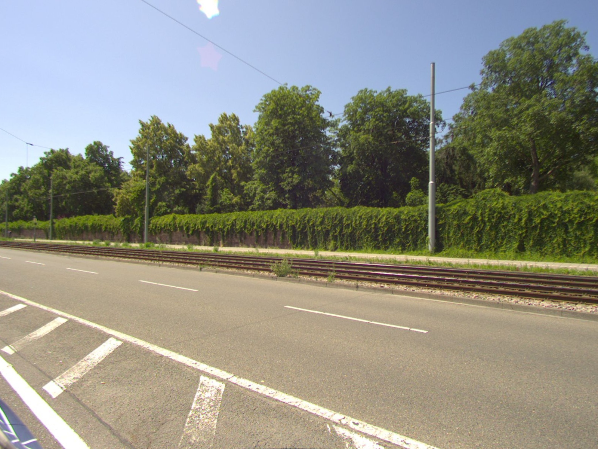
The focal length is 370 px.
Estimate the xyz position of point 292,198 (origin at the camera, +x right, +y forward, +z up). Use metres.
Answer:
(-0.51, 30.92, 2.08)

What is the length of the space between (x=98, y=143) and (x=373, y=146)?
201ft

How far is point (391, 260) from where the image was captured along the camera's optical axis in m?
17.6

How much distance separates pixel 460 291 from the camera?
384 inches

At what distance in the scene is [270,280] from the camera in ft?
38.9

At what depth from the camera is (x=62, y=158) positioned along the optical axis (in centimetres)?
6974

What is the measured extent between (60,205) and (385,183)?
5730 centimetres

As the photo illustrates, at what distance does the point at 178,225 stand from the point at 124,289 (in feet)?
92.5

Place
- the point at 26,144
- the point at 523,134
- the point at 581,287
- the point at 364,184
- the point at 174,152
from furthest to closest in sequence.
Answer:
the point at 174,152
the point at 364,184
the point at 523,134
the point at 26,144
the point at 581,287

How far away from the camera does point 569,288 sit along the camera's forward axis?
1052 centimetres

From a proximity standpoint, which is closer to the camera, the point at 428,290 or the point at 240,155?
the point at 428,290

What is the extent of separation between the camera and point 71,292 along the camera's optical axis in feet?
30.1

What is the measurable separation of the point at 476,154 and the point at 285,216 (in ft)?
72.8

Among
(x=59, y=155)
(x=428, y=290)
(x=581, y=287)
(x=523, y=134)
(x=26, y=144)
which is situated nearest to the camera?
(x=428, y=290)

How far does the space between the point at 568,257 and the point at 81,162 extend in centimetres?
7057

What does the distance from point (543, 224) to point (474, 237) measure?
307 centimetres

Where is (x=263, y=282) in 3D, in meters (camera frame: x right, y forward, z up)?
(-1.09, 11.34, -1.72)

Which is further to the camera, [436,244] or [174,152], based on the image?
[174,152]

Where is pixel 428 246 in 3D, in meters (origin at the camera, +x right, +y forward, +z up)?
(7.20, 20.77, -1.15)

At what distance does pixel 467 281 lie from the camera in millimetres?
11148

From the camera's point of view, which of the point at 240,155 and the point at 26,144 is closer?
the point at 26,144

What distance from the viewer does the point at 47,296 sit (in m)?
8.58

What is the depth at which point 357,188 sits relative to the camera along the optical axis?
100 ft
